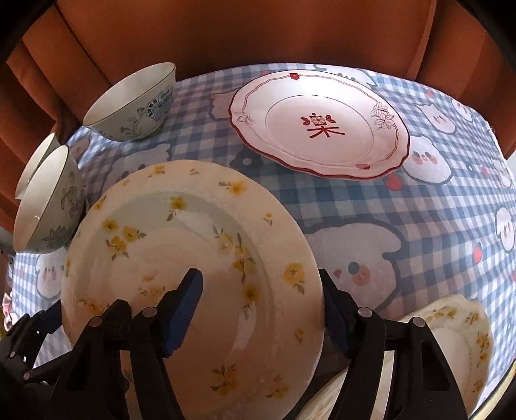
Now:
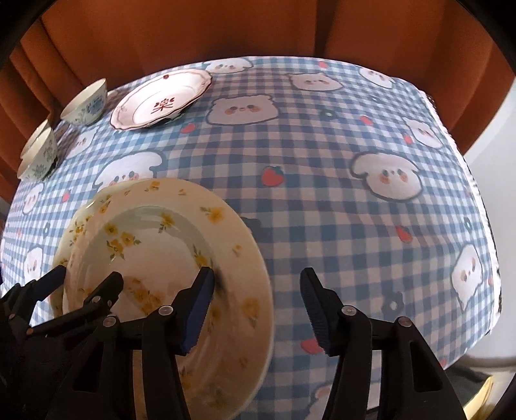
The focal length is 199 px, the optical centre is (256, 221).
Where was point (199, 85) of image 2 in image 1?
[369, 108]
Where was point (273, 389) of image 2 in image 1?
out of view
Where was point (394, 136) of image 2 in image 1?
[497, 186]
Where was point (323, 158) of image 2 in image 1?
[487, 225]
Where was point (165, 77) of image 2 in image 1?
[293, 76]
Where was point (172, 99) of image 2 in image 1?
[329, 118]
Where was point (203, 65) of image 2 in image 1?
[317, 68]
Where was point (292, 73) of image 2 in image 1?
[417, 104]
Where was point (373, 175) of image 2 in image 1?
[502, 233]
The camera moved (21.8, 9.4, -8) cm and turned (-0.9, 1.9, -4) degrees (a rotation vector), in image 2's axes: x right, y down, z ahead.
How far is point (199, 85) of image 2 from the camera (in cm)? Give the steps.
In image 1: (369, 108)
Lens distortion: too large to triangulate
Depth ~ 25.0 cm
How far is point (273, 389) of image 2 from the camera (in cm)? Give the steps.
In image 1: out of view, so can't triangulate
Depth ~ 12.1 cm
